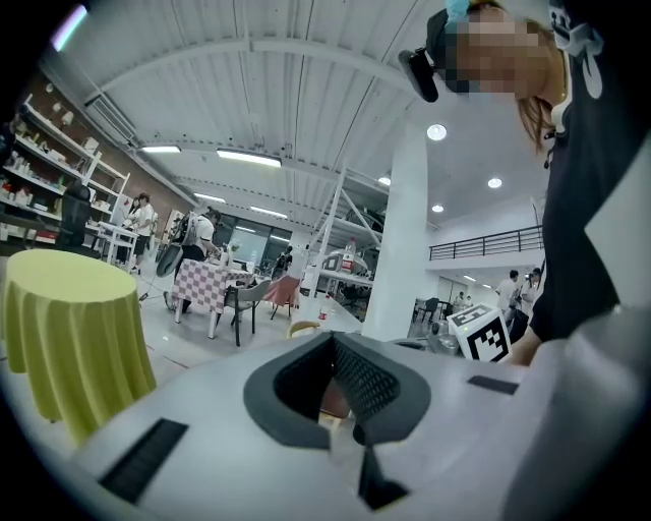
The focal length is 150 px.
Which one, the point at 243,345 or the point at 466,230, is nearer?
the point at 243,345

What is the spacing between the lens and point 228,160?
2666 mm

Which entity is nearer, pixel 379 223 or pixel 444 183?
pixel 379 223

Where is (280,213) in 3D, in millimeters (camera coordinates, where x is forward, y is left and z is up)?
(4429, 1431, 1346)

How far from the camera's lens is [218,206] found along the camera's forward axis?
4.358m

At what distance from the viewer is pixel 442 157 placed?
11.228ft

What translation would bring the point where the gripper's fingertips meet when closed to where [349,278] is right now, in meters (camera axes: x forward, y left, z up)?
(1.044, -0.157, -0.104)

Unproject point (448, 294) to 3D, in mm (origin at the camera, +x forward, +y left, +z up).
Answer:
(6672, -6237, -1919)

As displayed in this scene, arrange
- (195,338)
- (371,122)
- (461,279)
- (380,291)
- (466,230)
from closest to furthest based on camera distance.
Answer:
(380,291) → (195,338) → (371,122) → (466,230) → (461,279)

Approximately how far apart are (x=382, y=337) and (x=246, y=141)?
10.928 feet

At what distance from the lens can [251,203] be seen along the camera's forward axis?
14.221 feet

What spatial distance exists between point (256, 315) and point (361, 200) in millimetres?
2433

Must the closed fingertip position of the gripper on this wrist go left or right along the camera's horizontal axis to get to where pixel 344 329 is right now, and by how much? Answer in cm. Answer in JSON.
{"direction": "right", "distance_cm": 11.9}

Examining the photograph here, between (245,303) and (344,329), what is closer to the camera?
(344,329)

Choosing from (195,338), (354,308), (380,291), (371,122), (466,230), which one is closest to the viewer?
(380,291)

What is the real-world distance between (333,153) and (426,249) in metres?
7.513

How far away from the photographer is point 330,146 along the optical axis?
2029 mm

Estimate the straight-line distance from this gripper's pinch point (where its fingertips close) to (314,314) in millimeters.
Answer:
1269

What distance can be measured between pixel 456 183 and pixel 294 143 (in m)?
5.490

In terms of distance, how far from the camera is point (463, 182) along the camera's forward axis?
396.5 centimetres

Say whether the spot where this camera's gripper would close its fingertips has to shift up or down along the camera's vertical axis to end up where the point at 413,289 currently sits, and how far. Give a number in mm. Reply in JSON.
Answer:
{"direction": "down", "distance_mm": 166}

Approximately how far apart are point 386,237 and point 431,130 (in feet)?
13.772

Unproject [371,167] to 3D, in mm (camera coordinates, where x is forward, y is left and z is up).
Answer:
(2266, -724, 1487)

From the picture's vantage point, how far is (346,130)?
1.698 meters

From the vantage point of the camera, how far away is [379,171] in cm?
230.4

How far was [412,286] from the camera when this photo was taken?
97.0 cm

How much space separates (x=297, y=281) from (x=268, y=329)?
1014mm
